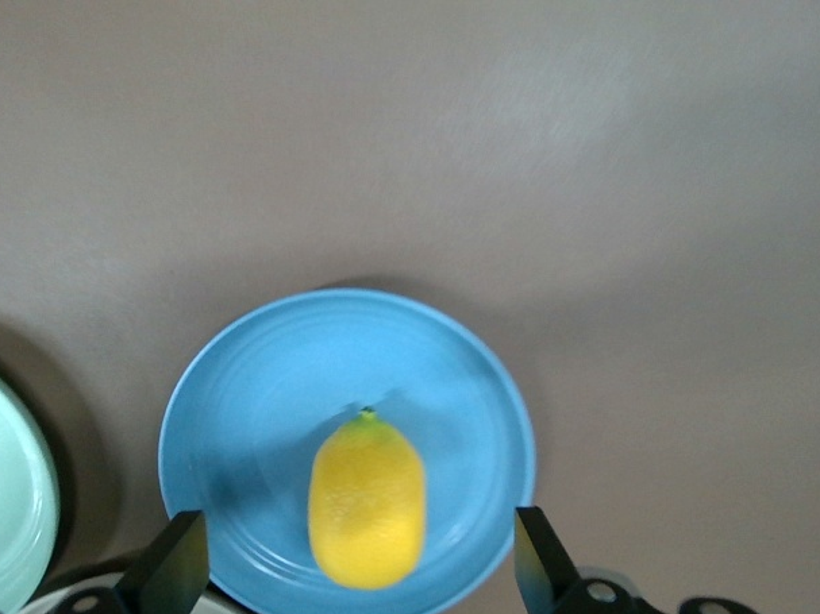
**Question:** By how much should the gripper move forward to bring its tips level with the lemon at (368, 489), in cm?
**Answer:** 6.9 centimetres

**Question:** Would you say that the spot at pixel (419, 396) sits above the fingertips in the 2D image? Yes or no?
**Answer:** yes

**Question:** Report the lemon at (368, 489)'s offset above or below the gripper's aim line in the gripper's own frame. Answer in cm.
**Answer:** down by 2.2 centimetres

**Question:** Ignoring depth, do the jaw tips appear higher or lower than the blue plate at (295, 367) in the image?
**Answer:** lower

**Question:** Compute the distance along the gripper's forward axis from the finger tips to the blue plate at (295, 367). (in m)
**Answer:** 0.115 metres

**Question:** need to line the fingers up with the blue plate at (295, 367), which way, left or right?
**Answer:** left

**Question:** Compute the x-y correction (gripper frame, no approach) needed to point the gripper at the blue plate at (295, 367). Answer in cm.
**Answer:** left by 4.1 centimetres / up by 2.5 centimetres

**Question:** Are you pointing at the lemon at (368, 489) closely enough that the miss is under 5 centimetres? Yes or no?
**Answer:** yes

